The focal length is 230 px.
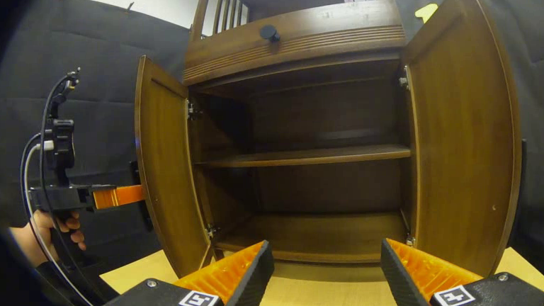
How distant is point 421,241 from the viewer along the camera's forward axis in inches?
13.44

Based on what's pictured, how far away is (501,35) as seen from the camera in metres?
0.081

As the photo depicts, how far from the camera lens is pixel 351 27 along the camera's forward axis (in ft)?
1.242

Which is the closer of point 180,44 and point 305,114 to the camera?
point 305,114

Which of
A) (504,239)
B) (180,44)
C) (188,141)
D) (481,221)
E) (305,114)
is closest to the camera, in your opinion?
(504,239)

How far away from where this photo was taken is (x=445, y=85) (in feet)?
0.675

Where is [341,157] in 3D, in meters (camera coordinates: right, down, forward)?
(0.135, 0.011, 0.426)

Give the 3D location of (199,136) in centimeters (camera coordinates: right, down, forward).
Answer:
(-20.2, -4.9, 60.3)

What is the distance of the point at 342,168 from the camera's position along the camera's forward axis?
77.1cm

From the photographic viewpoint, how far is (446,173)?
0.774ft

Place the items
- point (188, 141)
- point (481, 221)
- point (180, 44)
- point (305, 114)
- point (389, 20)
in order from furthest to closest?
1. point (180, 44)
2. point (305, 114)
3. point (188, 141)
4. point (389, 20)
5. point (481, 221)

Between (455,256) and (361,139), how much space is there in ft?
1.867

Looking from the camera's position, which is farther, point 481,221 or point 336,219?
point 336,219

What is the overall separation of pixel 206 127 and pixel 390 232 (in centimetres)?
62.4

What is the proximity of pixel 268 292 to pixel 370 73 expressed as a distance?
688 millimetres

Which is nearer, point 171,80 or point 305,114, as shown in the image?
point 171,80

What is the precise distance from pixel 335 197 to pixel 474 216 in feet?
2.126

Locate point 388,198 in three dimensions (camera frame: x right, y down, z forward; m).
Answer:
(0.407, 0.193, 0.718)

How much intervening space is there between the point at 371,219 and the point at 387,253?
0.635 m

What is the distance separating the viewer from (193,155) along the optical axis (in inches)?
22.62

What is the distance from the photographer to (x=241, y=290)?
9.2 cm

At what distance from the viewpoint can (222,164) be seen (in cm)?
54.8

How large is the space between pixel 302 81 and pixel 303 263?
58.6cm
